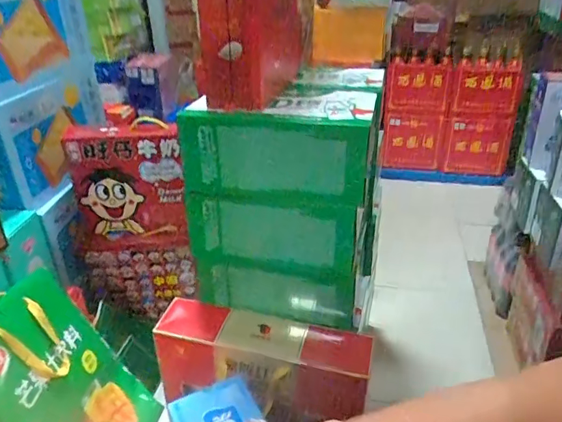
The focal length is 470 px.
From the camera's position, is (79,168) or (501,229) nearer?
(79,168)

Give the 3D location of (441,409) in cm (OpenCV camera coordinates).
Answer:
(10.7, 13.3, 31.7)

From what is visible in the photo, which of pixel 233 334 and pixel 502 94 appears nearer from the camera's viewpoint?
pixel 233 334

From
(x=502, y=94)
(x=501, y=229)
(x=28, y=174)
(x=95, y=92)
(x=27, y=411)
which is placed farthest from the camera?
(x=502, y=94)

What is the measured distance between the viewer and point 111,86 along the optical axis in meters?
2.12

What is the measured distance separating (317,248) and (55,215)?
0.63 meters

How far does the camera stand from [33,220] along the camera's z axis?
39.94 inches

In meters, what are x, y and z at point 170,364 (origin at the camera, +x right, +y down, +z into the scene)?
(-0.234, 0.323, 0.999)

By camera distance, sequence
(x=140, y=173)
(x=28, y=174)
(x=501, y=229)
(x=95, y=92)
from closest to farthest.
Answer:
(x=28, y=174) → (x=140, y=173) → (x=95, y=92) → (x=501, y=229)

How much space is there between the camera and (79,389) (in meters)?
0.89

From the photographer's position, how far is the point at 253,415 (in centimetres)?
78.2

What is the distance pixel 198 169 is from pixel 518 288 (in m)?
1.07

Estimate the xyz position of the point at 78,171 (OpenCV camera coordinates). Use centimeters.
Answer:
(-47.1, -9.1, 110.2)

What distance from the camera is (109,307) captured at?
121.9 cm

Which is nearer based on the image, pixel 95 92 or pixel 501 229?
pixel 95 92

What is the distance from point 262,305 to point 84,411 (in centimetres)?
41.4

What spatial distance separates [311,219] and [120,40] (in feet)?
5.17

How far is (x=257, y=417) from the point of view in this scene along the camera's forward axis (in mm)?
781

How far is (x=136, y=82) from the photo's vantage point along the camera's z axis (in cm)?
214.9

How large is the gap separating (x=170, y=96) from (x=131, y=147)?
130.5 cm

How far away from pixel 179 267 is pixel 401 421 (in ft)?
3.22

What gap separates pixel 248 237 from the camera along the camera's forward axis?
952 millimetres

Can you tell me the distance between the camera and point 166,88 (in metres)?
2.27
